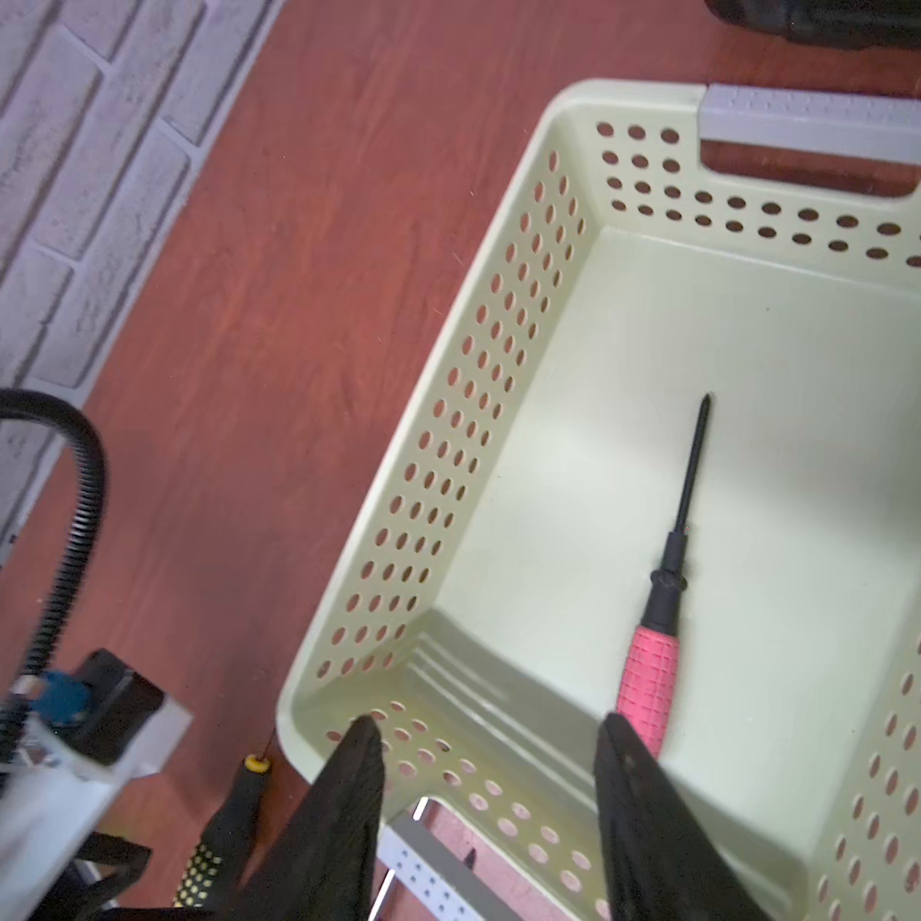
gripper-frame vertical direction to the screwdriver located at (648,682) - down
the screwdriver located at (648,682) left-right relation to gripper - right
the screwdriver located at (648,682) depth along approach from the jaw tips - 9.3cm
